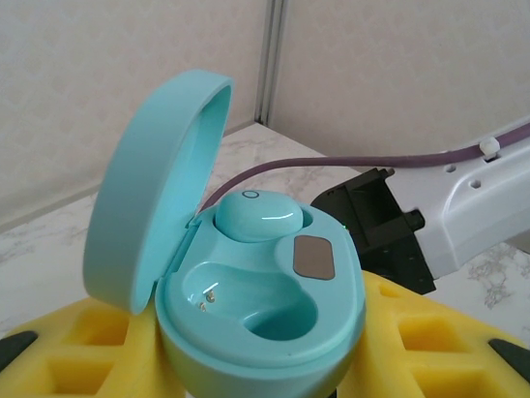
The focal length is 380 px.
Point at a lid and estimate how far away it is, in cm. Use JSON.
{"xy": [160, 168], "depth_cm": 5.8}
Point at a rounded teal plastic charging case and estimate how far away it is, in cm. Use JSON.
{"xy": [237, 347], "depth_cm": 5.7}
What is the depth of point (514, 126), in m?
0.221
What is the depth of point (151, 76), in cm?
69.5
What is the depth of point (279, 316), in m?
0.070
